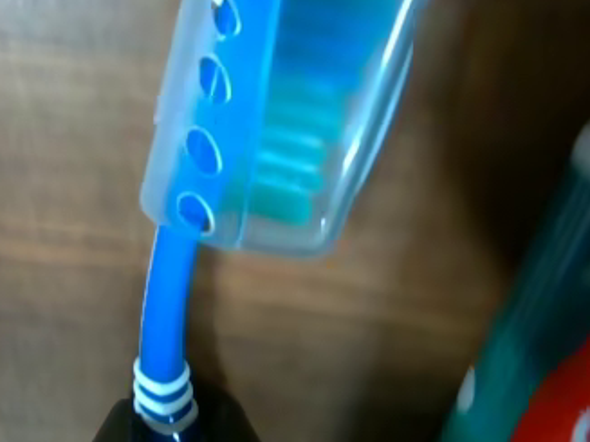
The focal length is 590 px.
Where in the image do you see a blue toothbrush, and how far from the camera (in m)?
168,300, 0.080 m
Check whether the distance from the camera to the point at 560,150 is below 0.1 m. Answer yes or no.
yes
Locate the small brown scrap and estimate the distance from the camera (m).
not in this picture
